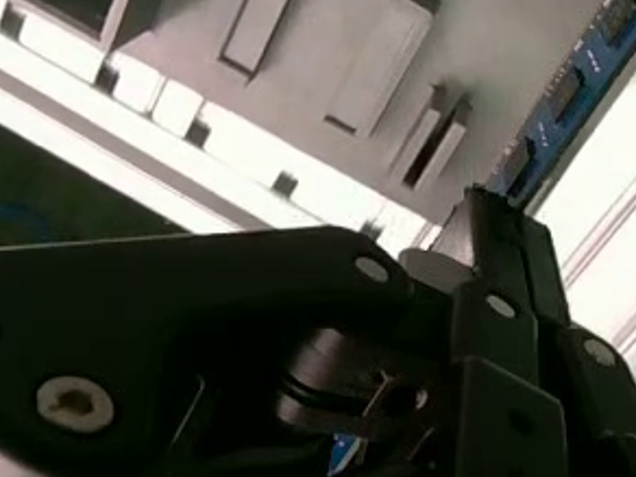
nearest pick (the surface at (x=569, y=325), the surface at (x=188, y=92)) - The surface at (x=569, y=325).
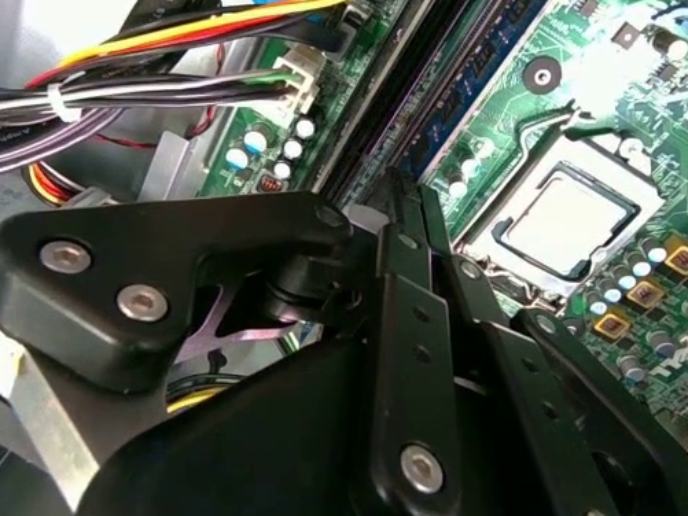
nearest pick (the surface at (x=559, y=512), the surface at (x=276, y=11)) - The surface at (x=559, y=512).
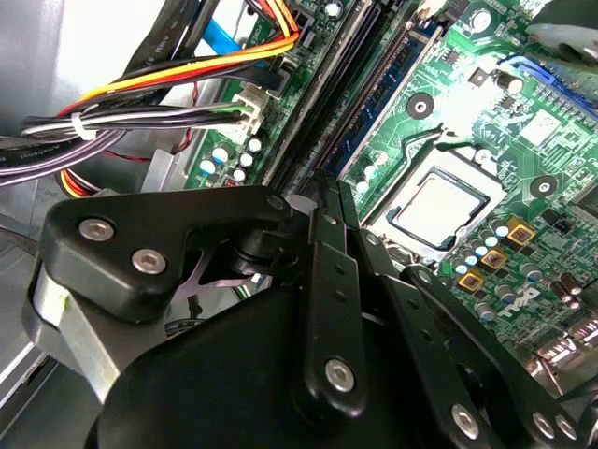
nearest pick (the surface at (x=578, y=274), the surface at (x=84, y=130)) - The surface at (x=84, y=130).
